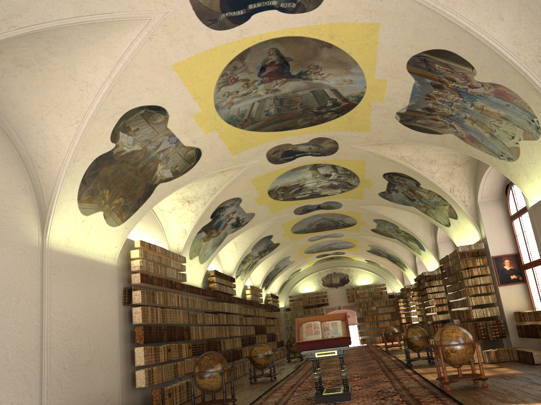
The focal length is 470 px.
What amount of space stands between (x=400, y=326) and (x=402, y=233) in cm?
1725

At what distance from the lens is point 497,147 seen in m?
11.5

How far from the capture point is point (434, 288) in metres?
23.2

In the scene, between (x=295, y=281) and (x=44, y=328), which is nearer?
(x=44, y=328)

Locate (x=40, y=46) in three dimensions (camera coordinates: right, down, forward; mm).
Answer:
(-3936, -2831, 8014)

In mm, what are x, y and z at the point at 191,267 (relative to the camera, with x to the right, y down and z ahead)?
(-3228, 2284, 19143)

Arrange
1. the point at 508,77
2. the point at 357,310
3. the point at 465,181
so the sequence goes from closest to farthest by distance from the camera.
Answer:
the point at 508,77 < the point at 465,181 < the point at 357,310

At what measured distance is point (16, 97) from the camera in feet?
29.6

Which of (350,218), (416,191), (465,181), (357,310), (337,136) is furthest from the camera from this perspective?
(357,310)

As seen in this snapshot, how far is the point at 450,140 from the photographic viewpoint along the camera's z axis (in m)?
12.7

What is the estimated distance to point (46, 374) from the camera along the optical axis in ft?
31.1

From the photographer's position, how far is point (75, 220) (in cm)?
1102

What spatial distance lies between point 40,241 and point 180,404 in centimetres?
674

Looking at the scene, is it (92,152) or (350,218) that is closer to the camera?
(92,152)

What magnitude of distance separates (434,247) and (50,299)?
751 inches

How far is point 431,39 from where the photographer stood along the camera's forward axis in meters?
9.12

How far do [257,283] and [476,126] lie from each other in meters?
23.3

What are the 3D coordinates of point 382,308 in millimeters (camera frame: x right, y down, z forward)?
(9491, 8163, 39599)

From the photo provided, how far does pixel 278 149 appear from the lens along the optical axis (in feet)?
50.1

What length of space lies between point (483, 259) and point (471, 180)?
273cm

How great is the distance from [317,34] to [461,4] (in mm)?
2750

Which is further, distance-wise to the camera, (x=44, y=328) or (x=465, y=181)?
(x=465, y=181)

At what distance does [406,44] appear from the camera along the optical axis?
31.2 ft
